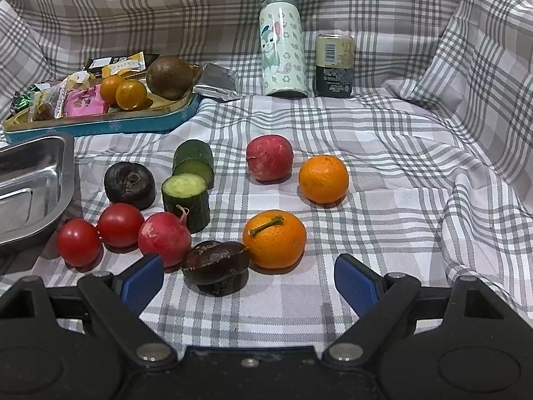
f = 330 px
Q: To wedge a folded napkin into the gap between the red fruit at pixel (269, 154) and the red tomato at pixel (120, 221), which side of the red tomato at pixel (120, 221) should it go against, from the camera's view: left or right?
A. right B. left
A: A
Q: Someone faces the lens and wants the red fruit at pixel (269, 154). Starting from the red tomato at pixel (120, 221), which way should they reach, their right or left?
A. right B. left
A: B
Q: If the photo is revealed on screen with an upward wipe, which of the cat-print bottle at pixel (279, 19) or the red tomato at pixel (120, 221) shows up first?
A. the red tomato B. the cat-print bottle
A: A
Q: Under the convention that brightness falls off with distance from the lens in a depth image, which object shows up more brightly, the red tomato at pixel (120, 221) or the cat-print bottle at pixel (279, 19)?
A. the cat-print bottle B. the red tomato
A: B
